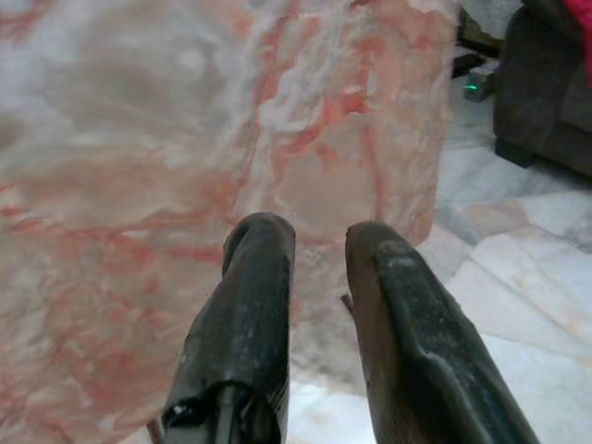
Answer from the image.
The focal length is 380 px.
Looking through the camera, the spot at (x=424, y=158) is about 25 in away.
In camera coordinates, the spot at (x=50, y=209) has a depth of 14 in.
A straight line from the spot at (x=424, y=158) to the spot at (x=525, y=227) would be 25 in long.
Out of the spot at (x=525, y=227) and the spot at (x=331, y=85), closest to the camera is the spot at (x=331, y=85).
